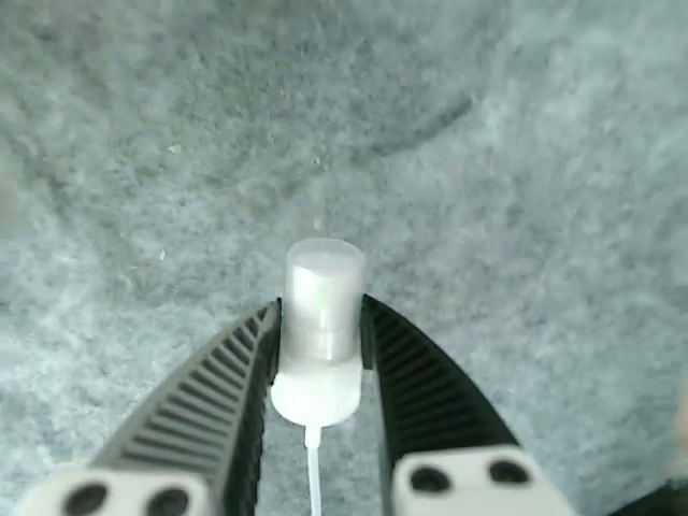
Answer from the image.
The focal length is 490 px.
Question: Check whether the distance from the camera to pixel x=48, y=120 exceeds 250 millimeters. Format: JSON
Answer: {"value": false}

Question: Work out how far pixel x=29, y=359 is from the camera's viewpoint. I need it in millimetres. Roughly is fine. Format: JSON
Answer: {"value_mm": 156}

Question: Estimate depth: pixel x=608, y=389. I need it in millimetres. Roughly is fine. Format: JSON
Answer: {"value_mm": 156}

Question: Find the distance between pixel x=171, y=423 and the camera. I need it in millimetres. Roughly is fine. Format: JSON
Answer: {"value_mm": 88}

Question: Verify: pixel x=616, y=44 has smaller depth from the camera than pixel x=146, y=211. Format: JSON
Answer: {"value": true}

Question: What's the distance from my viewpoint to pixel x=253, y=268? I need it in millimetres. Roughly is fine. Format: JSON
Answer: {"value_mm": 136}

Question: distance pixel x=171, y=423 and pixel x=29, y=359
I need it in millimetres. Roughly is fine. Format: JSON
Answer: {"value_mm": 97}

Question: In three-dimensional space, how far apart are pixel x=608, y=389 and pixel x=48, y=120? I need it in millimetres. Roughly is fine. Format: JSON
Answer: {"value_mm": 178}

